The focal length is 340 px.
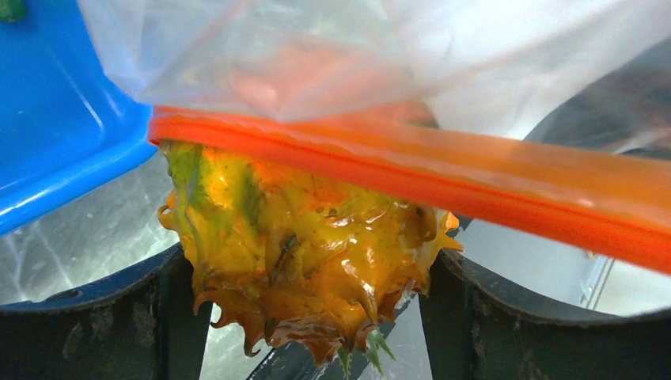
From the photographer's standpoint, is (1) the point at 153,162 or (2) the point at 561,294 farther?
(2) the point at 561,294

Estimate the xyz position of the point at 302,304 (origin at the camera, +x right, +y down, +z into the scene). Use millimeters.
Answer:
(-8, 27, 83)

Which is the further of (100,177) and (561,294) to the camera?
(561,294)

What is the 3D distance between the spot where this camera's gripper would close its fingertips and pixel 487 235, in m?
0.507

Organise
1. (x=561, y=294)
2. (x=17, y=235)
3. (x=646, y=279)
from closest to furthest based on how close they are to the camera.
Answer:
1. (x=17, y=235)
2. (x=561, y=294)
3. (x=646, y=279)

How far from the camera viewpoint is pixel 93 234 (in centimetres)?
29.9

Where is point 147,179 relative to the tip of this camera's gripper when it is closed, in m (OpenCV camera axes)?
(-0.172, -0.030, 0.173)

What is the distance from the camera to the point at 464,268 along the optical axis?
96 mm

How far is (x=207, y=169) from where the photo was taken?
8.3 centimetres

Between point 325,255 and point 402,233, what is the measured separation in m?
0.020

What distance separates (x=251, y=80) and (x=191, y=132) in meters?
0.020

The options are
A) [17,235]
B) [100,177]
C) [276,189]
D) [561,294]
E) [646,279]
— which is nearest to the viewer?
[276,189]

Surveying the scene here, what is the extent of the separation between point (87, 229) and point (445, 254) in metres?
0.317

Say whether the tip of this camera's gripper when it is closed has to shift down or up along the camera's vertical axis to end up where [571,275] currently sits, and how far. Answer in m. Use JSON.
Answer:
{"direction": "down", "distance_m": 0.163}

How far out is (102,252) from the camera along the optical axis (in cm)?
30.2

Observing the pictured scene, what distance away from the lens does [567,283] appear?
718 millimetres

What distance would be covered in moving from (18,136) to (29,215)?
0.140 metres

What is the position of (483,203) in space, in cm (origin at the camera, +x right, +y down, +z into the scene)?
(3.2, 0.2, 7.4)

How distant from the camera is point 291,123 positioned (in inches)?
3.35

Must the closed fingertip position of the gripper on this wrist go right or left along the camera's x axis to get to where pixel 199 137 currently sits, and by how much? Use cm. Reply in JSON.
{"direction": "left", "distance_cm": 2.7}

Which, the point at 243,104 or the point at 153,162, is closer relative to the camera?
the point at 243,104

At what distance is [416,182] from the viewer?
0.077m

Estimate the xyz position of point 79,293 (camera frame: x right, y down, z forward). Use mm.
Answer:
(-59, 24, 79)

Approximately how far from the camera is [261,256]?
0.085m

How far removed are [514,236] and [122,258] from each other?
2.000 feet

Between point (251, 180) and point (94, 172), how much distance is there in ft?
0.543

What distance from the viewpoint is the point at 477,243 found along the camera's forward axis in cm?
56.3
